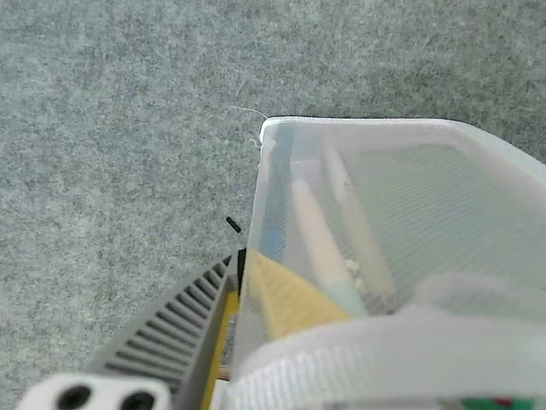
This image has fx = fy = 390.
The z-distance from the camera to pixel (31, 52) is 9.4 in.
Judging by eye, pixel (84, 342) is 10.4 in from the camera.
In camera coordinates, pixel (23, 247) has a depth of 10.0 in.
